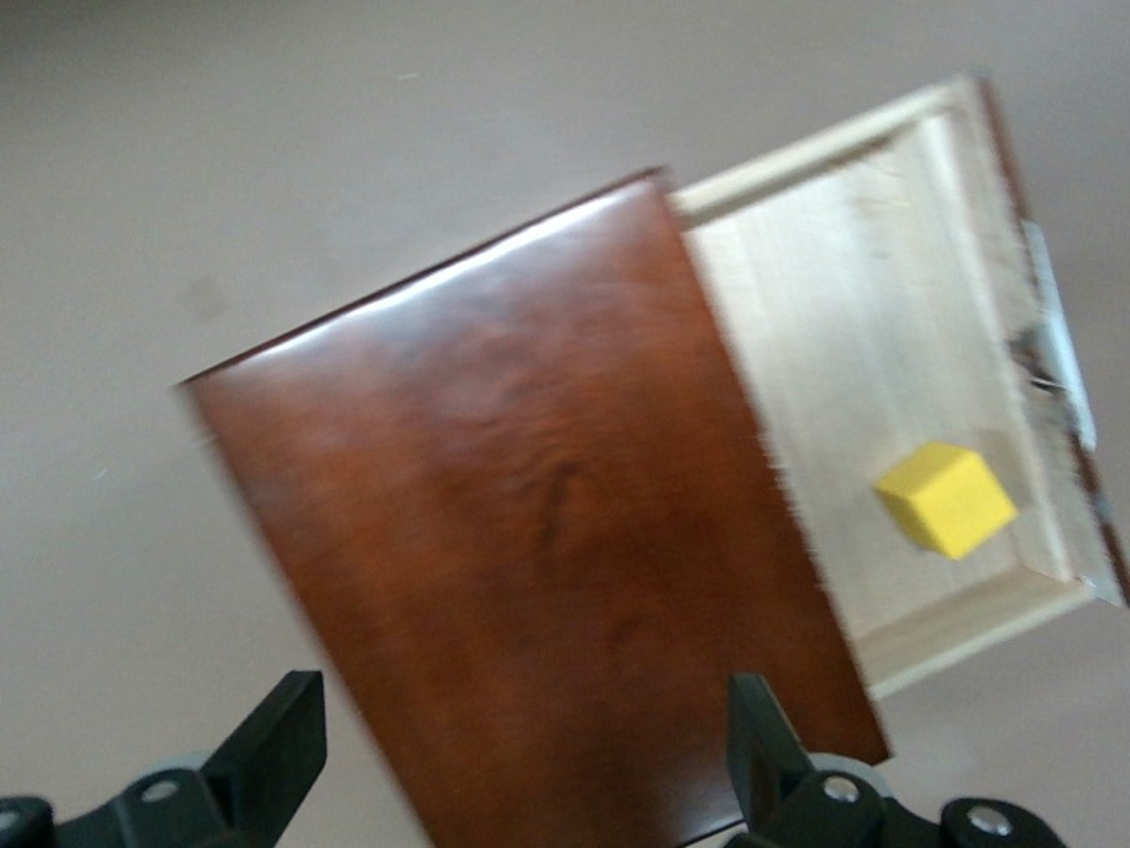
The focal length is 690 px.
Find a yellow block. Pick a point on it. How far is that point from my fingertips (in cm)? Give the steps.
Where the fingertips would meet: at (527, 690), depth ≈ 16.4 cm
Yellow block: at (943, 495), depth ≈ 40.4 cm
Forward = object depth - fingertip depth = 40.4 - 16.4 = 24.0 cm
Right of the fingertips ≈ 23.2 cm
Down from the fingertips ≈ -2.4 cm
Distance = √(forward² + right² + down²) = √(24.0² + 23.2² + (-2.4)²) = 33.5 cm
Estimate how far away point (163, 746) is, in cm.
58.1
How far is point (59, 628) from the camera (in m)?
0.56
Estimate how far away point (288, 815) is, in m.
0.13
